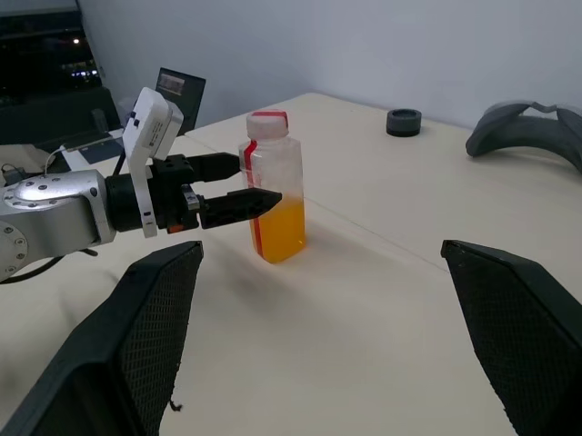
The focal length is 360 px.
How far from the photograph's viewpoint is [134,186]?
275 mm

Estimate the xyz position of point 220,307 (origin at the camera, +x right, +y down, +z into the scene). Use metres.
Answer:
(-0.067, 0.086, 0.344)

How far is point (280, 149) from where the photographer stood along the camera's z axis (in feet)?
1.083

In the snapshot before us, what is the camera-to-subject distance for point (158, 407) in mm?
69

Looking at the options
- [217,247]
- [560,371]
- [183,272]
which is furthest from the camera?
[217,247]

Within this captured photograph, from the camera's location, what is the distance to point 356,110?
790 millimetres

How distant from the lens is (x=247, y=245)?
0.421m

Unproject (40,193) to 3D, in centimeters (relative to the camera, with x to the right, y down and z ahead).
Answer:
(-18.4, -1.8, 25.9)

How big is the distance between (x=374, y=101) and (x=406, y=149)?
238mm

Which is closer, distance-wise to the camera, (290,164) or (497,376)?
(497,376)

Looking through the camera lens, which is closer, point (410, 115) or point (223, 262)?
point (223, 262)

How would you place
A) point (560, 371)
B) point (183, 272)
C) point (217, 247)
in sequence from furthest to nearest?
point (217, 247) > point (183, 272) > point (560, 371)

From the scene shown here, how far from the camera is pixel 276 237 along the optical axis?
0.371m

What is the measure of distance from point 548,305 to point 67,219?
289mm

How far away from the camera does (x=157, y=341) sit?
6.9 centimetres

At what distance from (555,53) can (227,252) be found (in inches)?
22.00

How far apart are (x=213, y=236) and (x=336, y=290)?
17.2cm

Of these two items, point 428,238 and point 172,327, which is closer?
point 172,327

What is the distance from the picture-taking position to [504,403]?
0.075m

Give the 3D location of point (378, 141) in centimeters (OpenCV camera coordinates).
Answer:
(16.0, -14.0, 64.5)

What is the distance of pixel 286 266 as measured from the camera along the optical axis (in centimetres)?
38.7
